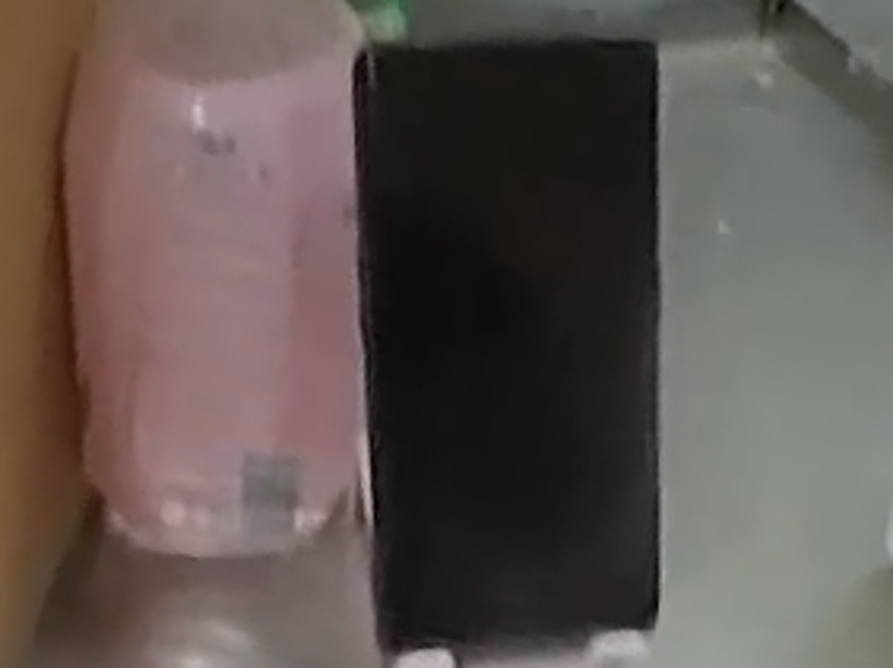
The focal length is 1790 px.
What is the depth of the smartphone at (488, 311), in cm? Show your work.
Edge pixels: (507, 41), (507, 649)
Actual span parallel to the image plane ≈ 15.7 cm
Span in pixels = 649 - 41 = 608 px
Depth = focal length × actual span / span in pixels = 1790 × 15.7 / 608 = 46.2 cm
